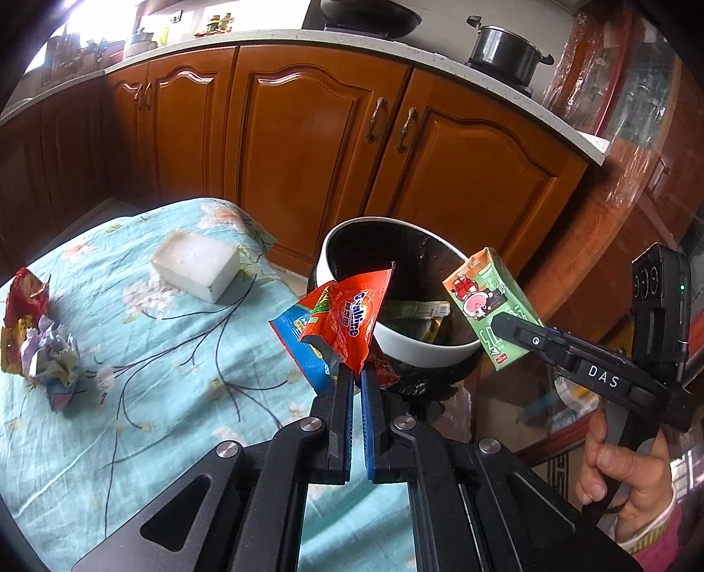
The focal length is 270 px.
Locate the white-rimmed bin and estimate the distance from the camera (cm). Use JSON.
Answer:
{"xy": [422, 352], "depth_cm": 21.6}

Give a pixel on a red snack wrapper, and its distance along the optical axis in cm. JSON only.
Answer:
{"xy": [347, 321], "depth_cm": 12.5}

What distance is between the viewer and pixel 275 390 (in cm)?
18.9

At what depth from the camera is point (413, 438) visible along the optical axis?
7.1 cm

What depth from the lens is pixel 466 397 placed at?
52.5cm

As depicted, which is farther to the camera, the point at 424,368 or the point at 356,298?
the point at 424,368

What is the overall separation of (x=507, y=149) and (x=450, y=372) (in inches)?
20.65

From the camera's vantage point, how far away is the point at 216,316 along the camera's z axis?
0.214m

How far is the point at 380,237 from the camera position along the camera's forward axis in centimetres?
35.3

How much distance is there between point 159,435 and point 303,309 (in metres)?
0.142

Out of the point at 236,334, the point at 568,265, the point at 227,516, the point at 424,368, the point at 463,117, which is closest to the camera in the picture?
the point at 227,516

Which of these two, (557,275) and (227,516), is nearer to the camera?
(227,516)

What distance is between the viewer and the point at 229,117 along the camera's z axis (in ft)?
1.879

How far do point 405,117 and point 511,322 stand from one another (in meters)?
0.526

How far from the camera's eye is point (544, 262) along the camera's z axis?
657mm

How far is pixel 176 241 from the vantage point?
0.213 metres

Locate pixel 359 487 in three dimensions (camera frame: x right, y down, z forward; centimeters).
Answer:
(0.2, 12.1, 14.8)

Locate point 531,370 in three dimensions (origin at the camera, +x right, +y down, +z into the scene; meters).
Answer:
(0.589, 0.233, 0.762)

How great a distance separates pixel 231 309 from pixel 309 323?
0.440 ft
